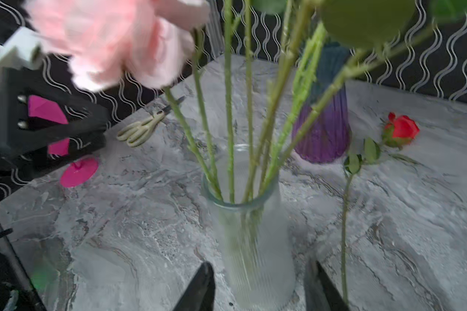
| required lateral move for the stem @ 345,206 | right |
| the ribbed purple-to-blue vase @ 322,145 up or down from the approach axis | down |
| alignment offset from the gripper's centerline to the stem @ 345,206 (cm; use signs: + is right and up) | (14.0, -19.0) |
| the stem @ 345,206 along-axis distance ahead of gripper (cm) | 24.3 |
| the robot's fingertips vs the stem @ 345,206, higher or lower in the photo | lower |
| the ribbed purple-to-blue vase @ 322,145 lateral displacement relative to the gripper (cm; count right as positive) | 11.5 |
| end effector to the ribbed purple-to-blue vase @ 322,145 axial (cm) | 31.6 |
